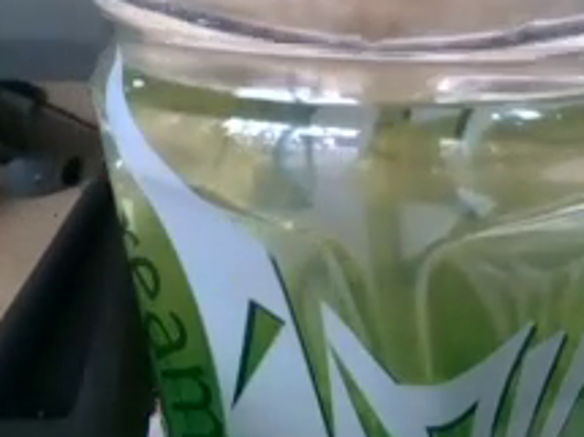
What is the depth value of point 20,400? (Unit: centimetres)
Answer:
8.6 centimeters.
What is the depth value of point 36,351? (Unit: centimetres)
Answer:
9.1 centimeters.
What is the depth value of point 373,413? (Unit: centimetres)
Answer:
8.8 centimeters.
What is the depth value of point 42,223? (Unit: centimetres)
Answer:
44.6 centimeters.
What is the depth value of point 292,386? (Unit: centimetres)
Answer:
8.8 centimeters.
What is the depth value of point 25,164? (Unit: centimetres)
Answer:
47.0 centimeters.
Please estimate how far point 243,389 lies from point 42,223. (Unit: centimetres)
Answer:
37.6 centimeters.
